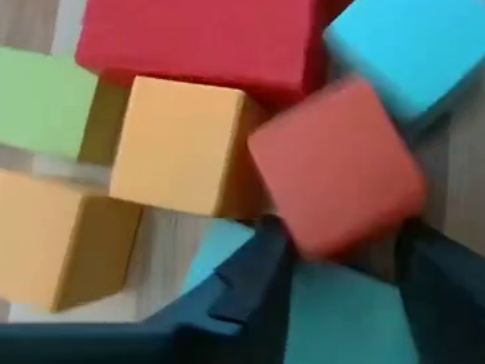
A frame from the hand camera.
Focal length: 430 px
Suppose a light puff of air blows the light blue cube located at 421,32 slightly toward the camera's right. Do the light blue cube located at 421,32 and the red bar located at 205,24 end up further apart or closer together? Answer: Further apart
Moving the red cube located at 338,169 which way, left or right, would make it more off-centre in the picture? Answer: Right
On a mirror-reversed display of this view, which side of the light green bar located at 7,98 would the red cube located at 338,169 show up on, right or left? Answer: Left
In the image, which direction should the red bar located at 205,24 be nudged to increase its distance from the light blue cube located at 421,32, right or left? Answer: Left
